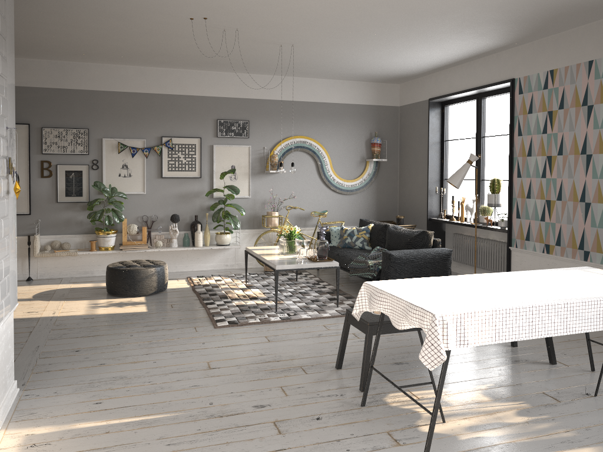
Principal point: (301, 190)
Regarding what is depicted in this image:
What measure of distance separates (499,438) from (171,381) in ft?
7.11

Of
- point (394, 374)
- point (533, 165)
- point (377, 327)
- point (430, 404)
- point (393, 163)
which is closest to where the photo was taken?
point (430, 404)

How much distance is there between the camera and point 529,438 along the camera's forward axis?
2.91 metres

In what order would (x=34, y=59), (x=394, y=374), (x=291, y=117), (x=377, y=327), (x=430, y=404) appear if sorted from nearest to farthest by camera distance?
(x=430, y=404)
(x=377, y=327)
(x=394, y=374)
(x=34, y=59)
(x=291, y=117)

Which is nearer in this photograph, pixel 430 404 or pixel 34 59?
pixel 430 404

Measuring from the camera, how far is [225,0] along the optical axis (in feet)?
15.2

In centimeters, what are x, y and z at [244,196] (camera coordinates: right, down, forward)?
(-88, 10, 803)

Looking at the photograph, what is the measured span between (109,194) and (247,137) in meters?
2.20

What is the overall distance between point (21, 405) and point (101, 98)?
4.96m

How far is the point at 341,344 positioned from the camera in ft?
12.8

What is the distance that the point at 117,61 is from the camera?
718cm

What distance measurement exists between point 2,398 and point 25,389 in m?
0.42

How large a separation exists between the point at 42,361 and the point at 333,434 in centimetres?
246

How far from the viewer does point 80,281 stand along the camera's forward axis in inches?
276

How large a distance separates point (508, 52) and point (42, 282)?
21.8ft

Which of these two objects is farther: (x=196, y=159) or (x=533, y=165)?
(x=196, y=159)

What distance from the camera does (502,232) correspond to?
6475mm

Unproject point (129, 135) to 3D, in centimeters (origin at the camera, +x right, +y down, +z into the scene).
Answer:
(-247, -79, 748)

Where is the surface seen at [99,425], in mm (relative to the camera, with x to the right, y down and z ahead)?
(-1171, 1367, 3025)

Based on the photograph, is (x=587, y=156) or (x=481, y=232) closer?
(x=587, y=156)

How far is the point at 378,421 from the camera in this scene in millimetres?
3094

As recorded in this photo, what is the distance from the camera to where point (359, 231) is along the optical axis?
7.39m

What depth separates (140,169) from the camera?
24.7ft
